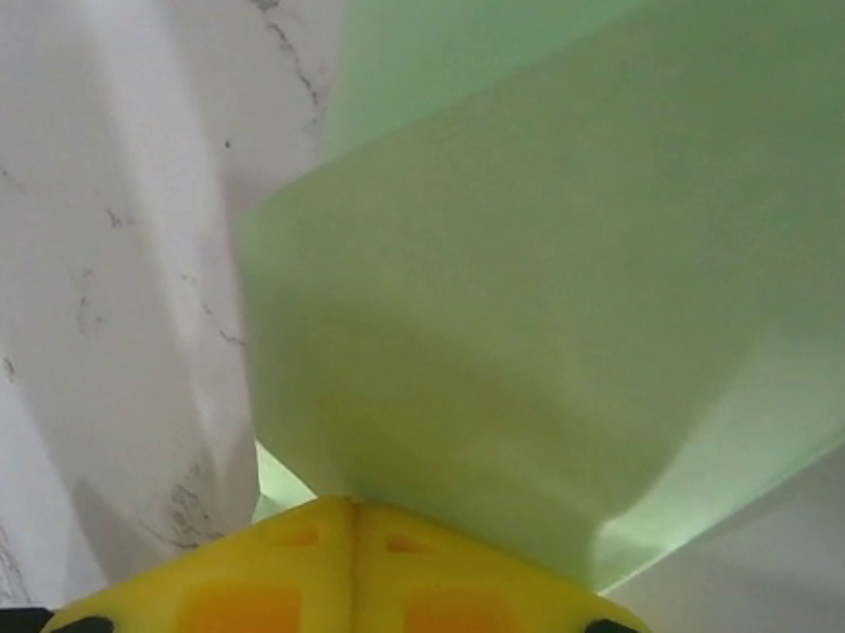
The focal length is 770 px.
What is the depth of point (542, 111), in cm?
6.9
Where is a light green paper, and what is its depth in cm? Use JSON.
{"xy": [558, 319], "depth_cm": 7.1}
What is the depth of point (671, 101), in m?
0.062
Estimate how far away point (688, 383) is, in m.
0.064
